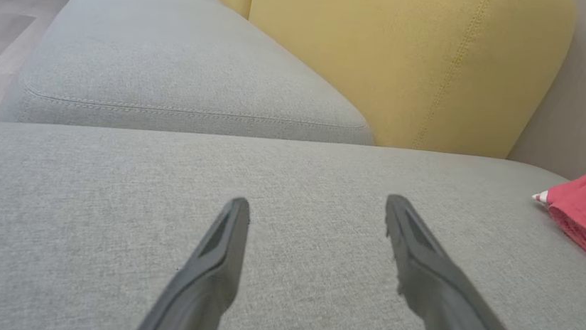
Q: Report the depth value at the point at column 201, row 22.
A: About 880 mm
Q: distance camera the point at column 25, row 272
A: About 158 mm
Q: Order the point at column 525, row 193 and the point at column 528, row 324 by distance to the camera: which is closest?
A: The point at column 528, row 324
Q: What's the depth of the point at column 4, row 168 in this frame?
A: About 221 mm
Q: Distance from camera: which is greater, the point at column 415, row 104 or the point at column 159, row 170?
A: The point at column 415, row 104
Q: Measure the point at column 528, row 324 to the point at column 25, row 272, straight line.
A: About 273 mm
